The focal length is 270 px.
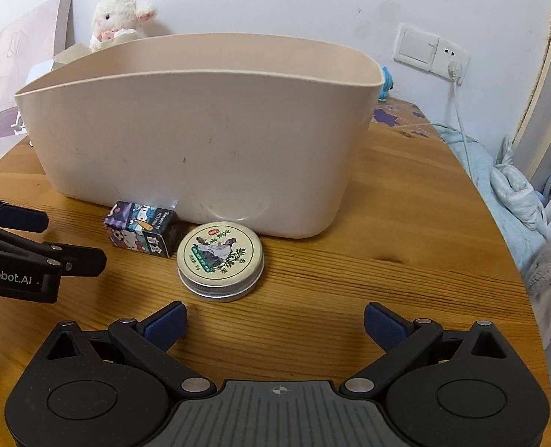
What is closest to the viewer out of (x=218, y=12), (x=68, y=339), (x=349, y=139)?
(x=68, y=339)

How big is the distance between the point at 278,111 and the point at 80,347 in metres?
0.12

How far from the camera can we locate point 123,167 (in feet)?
0.53

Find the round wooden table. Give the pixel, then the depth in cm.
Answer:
[393,246], 20.9 cm

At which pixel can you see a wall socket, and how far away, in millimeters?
(432, 55), 441 millimeters

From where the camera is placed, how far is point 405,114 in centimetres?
45.8

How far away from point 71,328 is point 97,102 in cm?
12.3

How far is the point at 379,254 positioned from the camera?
0.660ft

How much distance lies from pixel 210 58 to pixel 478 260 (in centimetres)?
35.7

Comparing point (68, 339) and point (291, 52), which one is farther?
point (291, 52)

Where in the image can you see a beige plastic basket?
(192, 135)

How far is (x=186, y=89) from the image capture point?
11.7 cm

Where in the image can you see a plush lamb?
[118, 16]

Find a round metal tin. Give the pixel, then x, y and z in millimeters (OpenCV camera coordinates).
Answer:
[221, 260], at (-31, 21, 159)

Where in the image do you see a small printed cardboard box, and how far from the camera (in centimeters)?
(144, 228), 16.9 centimeters

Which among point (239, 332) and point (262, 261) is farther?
point (262, 261)

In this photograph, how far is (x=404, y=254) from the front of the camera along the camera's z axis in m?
0.20

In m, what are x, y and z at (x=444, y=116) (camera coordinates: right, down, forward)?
(0.396, -0.261, 0.534)

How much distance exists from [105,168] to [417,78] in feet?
1.99

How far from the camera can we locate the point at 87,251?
5.68 inches

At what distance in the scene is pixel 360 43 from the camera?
468 mm

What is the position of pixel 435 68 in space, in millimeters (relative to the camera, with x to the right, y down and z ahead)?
(341, -343, 461)

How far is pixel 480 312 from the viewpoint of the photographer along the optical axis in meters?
0.17
